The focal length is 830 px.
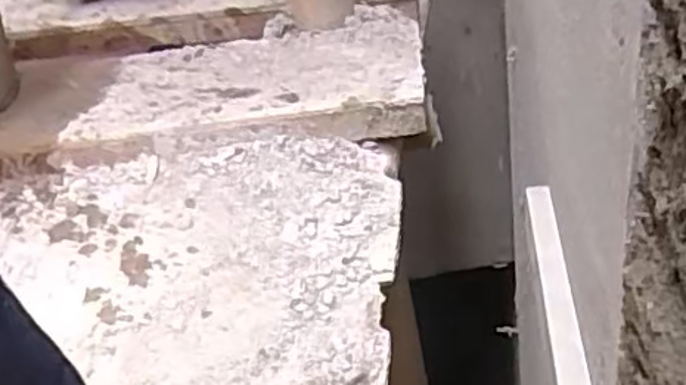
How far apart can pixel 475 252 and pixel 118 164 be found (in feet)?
4.134

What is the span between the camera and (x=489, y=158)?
1.864 m

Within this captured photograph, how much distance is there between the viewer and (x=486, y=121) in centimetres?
182.9

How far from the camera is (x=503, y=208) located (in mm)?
1958

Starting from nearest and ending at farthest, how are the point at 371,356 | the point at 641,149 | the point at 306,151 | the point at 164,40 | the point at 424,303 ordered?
the point at 641,149 → the point at 371,356 → the point at 306,151 → the point at 164,40 → the point at 424,303

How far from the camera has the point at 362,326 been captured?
72.0cm

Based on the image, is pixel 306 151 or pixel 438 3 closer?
pixel 306 151

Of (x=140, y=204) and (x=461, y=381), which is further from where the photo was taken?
(x=461, y=381)

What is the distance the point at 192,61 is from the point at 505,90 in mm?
852

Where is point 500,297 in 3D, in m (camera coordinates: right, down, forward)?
(0.414, 0.273, 2.141)

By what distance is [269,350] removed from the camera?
0.727m

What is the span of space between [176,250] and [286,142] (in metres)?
0.182

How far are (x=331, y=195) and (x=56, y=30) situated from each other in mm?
581

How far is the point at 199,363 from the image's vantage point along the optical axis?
72.8cm

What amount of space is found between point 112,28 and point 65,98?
8.28 inches

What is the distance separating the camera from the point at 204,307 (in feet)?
2.570

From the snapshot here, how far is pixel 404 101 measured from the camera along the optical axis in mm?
932

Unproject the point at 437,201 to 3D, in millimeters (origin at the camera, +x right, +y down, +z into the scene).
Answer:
(234, 22, 2025)

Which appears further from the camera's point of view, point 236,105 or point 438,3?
point 438,3

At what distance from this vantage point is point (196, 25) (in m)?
1.211

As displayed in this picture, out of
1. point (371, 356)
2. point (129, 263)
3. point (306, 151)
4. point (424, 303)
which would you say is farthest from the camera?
point (424, 303)

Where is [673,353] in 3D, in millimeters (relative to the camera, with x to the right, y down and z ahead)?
(150, 73, 367)

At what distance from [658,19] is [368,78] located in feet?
2.149
